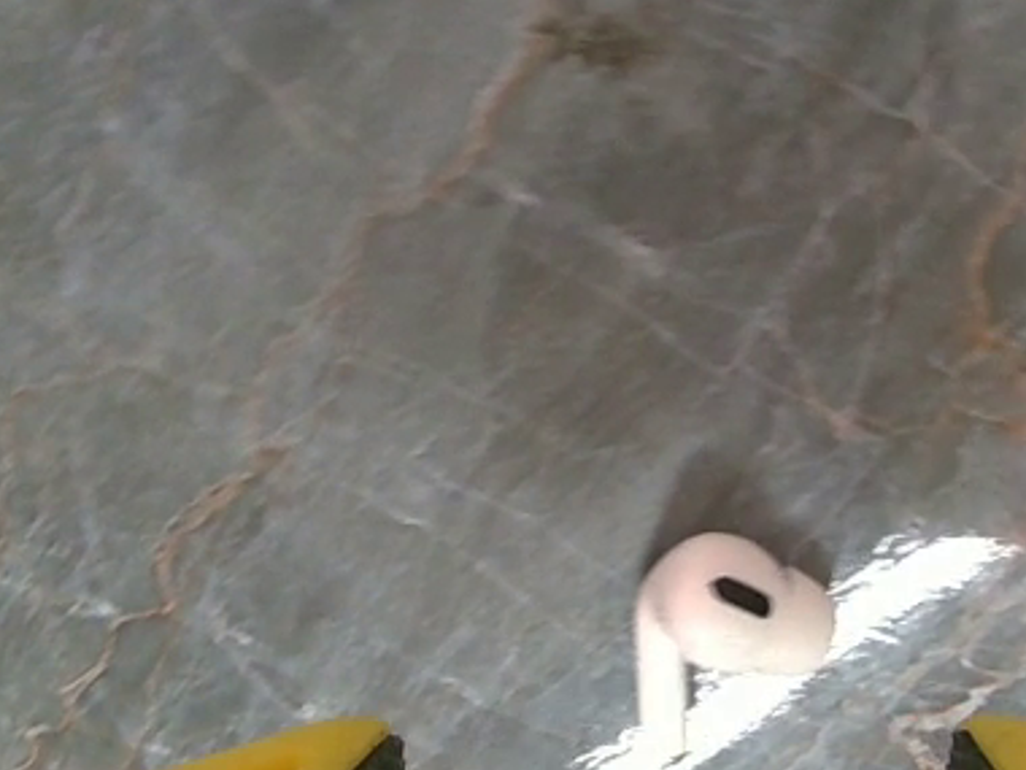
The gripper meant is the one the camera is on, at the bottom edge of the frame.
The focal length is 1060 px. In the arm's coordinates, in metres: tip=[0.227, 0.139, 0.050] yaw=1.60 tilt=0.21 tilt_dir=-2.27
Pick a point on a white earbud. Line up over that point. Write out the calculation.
White earbud: at (722, 606)
Going straight down, the gripper lands at: (707, 625)
Gap right in the image ≈ 0.001 m
Gap up in the image ≈ 0.002 m
Image right, in the arm's axes = (cos(yaw), sin(yaw)) = (cos(1.60), sin(1.60)) = (-0.029, 1.000)
Image up, in the arm's axes = (-sin(yaw), cos(yaw)) = (-1.000, -0.029)
Move = gap right × image right + gap up × image up = 0.001 × (-0.029, 1.000) + 0.002 × (-1.000, -0.029) = (-0.002, 0.001) m
Target = tip + move = (0.227, 0.139) + (-0.002, 0.001) = (0.225, 0.140) m
Length of the move = √((-0.002)² + 0.001²) = 0.002 m
Lined up before moving (within 0.02 m)? 0.002 < 0.02, so yes
